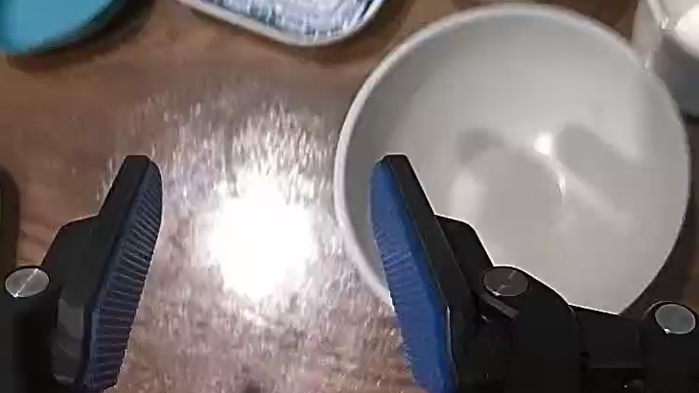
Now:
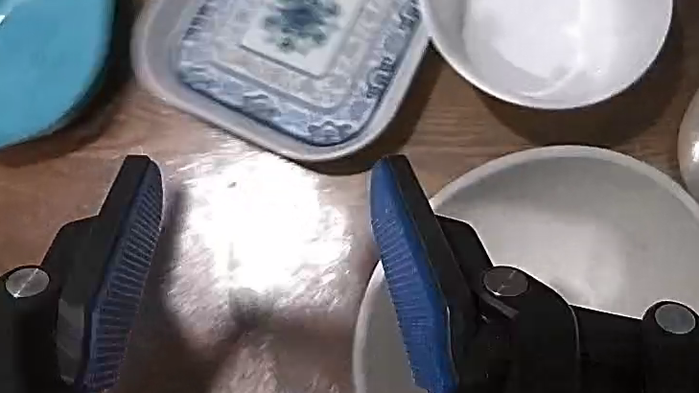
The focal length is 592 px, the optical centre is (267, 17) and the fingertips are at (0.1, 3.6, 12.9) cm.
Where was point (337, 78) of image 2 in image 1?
out of view
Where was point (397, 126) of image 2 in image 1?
[382, 17]
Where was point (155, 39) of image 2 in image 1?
out of view
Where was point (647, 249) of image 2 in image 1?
[602, 109]
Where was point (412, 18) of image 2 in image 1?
out of view
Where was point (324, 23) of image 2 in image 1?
out of view
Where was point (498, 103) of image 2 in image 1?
out of view
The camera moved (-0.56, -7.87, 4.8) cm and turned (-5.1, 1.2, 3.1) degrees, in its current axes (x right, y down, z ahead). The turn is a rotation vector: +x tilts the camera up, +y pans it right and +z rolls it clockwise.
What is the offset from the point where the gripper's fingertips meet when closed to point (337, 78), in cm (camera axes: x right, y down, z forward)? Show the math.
Same point in image 1: out of view, so can't triangulate
Depth by eye ≈ 29.4 cm
Right of the camera = (x − centre x) × depth / focal length = (337 − 267) × 29.4 / 592 = 3.5 cm
Down from the camera = (y − centre y) × depth / focal length = (78 − 17) × 29.4 / 592 = 3.0 cm
Offset = (right, down, depth) − fingertips = (3.5, 3.0, 29.4) − (0.1, 3.6, 12.9) = (3.4, -0.6, 16.5) cm
Between the fingers? no
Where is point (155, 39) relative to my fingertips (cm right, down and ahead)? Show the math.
Same point in image 1: out of view, so can't triangulate
Depth by eye ≈ 32.5 cm
Right of the camera = (x − centre x) × depth / focal length = (155 − 267) × 32.5 / 592 = -6.1 cm
Down from the camera = (y − centre y) × depth / focal length = (39 − 17) × 32.5 / 592 = 1.2 cm
Offset = (right, down, depth) − fingertips = (-6.1, 1.2, 32.5) − (0.1, 3.6, 12.9) = (-6.2, -2.4, 19.6) cm
Between the fingers? no
